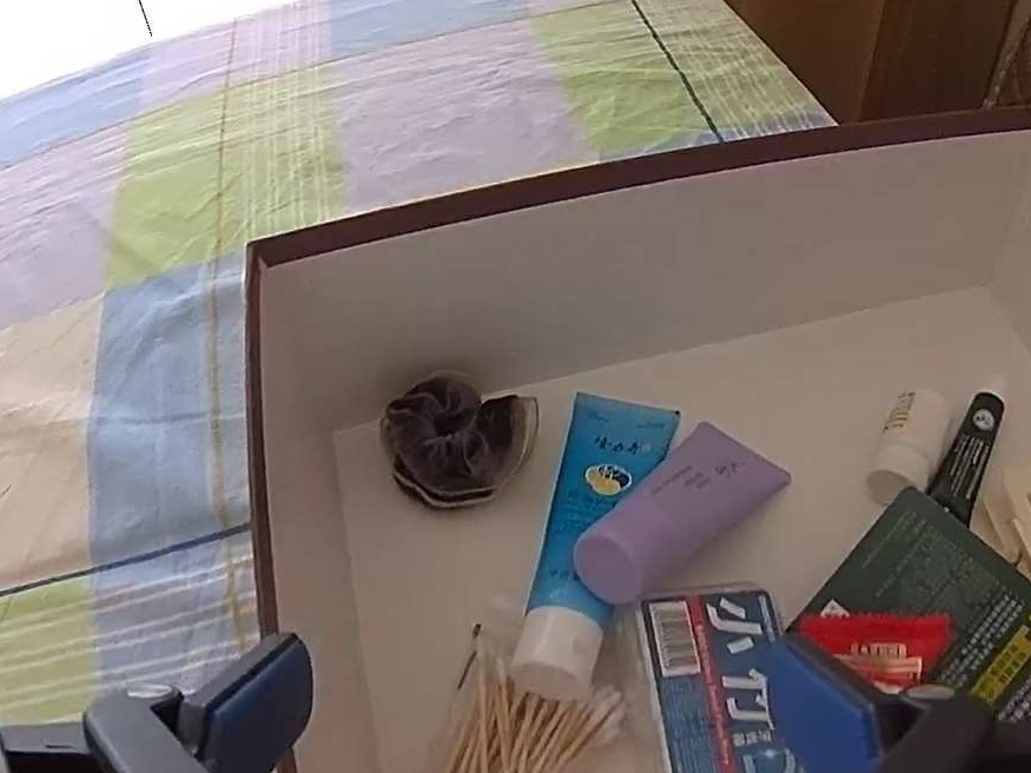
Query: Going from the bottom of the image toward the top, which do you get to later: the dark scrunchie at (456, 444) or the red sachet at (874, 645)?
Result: the dark scrunchie
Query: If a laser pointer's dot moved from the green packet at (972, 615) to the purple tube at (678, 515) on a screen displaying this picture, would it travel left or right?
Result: left
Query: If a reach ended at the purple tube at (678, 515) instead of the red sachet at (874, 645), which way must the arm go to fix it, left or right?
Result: right
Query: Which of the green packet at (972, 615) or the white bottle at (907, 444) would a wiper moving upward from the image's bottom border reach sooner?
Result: the green packet
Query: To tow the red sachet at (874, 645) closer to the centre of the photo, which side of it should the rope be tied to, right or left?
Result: left
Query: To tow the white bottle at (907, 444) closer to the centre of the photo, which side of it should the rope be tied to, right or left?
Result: left
